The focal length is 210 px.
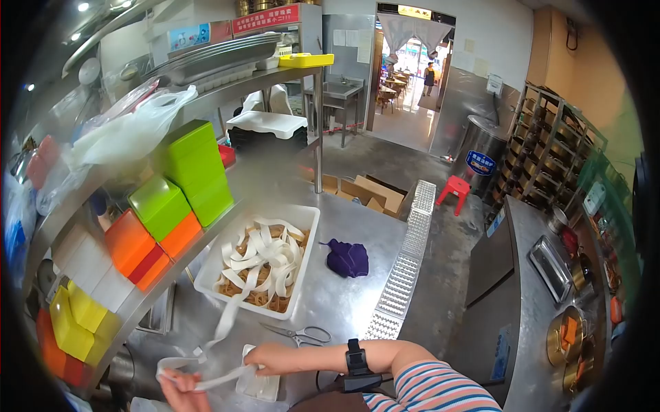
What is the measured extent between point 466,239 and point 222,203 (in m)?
2.20

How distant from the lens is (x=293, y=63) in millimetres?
487

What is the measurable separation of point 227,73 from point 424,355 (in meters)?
0.70

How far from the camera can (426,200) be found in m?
2.13

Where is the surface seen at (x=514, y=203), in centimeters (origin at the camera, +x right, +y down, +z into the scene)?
(123.0, -1.6, 97.4)

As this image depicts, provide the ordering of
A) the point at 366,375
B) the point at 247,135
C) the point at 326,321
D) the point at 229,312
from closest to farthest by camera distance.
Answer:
the point at 366,375 → the point at 229,312 → the point at 326,321 → the point at 247,135

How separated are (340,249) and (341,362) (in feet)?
1.50

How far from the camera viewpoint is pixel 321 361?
30.8cm

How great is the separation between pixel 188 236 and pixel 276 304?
33.2cm

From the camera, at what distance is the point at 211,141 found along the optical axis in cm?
39.1

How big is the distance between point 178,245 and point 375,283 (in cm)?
61.7

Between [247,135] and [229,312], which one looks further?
[247,135]

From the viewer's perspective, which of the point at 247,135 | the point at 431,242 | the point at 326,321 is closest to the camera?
the point at 326,321

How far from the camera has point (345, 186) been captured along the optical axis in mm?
1757

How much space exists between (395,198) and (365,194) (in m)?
0.25

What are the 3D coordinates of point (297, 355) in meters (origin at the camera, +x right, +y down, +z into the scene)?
(-0.056, 0.284, 0.325)

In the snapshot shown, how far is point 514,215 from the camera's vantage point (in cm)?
91.7

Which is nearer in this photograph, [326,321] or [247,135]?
[326,321]

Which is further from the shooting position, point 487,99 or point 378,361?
point 487,99

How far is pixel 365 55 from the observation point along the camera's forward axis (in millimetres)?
2288

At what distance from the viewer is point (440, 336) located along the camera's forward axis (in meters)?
1.15

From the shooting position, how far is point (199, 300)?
0.61 metres

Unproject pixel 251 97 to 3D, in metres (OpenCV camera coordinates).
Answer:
(-0.299, -0.432, 0.733)
